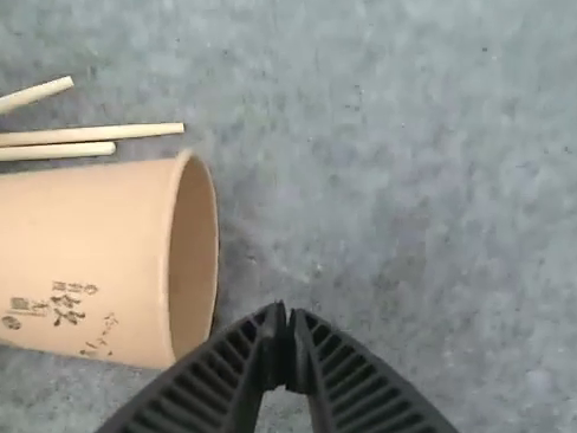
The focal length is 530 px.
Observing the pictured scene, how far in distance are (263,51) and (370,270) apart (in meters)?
0.127

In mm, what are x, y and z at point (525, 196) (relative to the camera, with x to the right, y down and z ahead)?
(112, -9, 247)

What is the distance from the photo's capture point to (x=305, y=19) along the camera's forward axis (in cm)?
28.8

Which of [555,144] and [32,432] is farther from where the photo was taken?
[555,144]

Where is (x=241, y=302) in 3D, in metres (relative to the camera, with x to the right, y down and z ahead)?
(-0.019, 0.035, 0.215)

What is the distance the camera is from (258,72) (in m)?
0.269

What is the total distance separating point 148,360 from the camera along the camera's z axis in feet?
0.514

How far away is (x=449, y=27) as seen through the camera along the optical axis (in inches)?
11.59

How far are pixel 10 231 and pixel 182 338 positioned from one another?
6.6 cm

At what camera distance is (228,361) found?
11.4 cm

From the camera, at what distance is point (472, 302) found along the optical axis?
0.728ft

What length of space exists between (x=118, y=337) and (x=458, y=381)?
0.131 metres

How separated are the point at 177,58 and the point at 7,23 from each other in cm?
8.3

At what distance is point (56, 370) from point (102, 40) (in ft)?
0.521

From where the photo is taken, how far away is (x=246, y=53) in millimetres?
274

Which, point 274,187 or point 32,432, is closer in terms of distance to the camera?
point 32,432

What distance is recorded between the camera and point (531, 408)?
20.4 centimetres

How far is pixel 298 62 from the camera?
27.4 cm

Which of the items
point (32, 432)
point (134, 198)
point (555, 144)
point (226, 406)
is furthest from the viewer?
point (555, 144)

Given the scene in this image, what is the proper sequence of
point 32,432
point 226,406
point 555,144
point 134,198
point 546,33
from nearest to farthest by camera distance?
point 226,406 < point 134,198 < point 32,432 < point 555,144 < point 546,33

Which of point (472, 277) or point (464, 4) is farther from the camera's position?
point (464, 4)

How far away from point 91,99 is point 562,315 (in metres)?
0.231

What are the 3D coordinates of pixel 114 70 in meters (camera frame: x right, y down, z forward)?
(-0.082, -0.069, 0.263)
